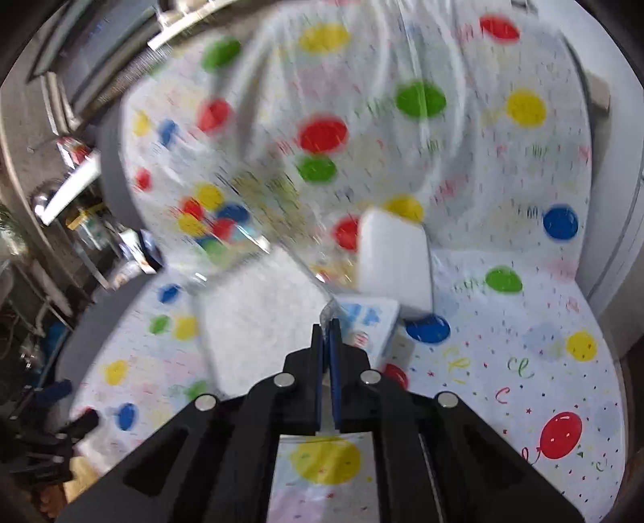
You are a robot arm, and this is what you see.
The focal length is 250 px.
Measure pixel 307,185 to pixel 178,388, straight line. Answer in metres.
=> About 0.258 m, straight-line.
Please report the distance between the lens and pixel 431,88. Answer in metres.
=> 0.172 m or so.
For this image, determine the depth of pixel 307,185. Answer in metres.
=> It's 0.263 m away.
Pixel 495,406 and pixel 448,429: which one is nearer to the camera?
=> Pixel 448,429 is in front.
How far is pixel 451,328 from where the picture was taken? Answer in metres.
=> Estimated at 0.214 m.
